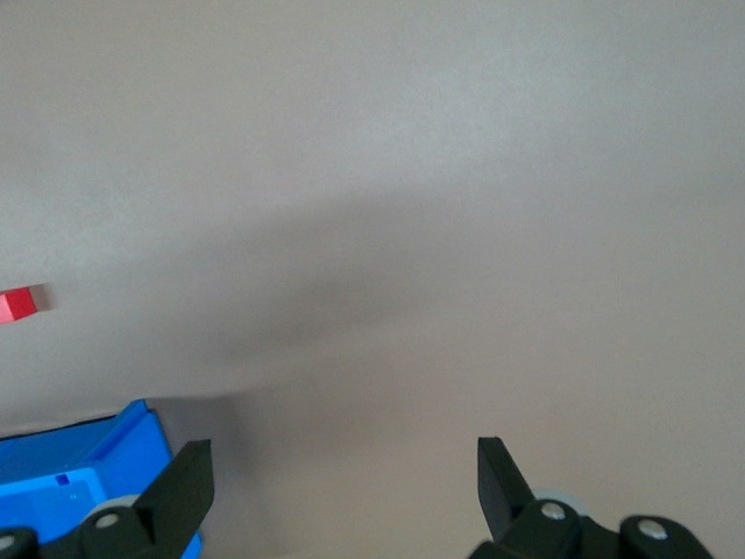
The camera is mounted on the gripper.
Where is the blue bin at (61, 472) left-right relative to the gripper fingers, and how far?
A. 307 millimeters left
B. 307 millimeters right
A. 307 millimeters left

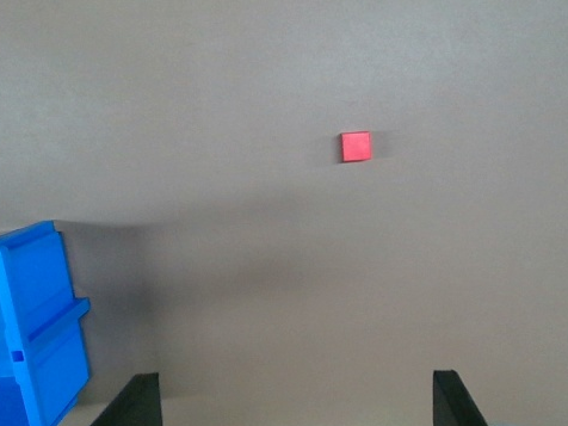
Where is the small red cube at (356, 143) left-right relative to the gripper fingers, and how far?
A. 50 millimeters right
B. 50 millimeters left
A. 50 millimeters right

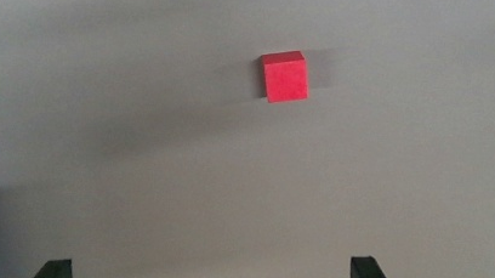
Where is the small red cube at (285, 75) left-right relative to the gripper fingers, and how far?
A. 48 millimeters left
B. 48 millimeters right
B. 48 millimeters right

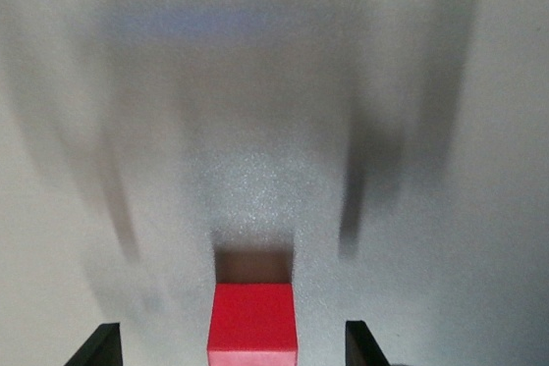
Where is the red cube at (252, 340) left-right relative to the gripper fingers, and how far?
8 millimeters right.

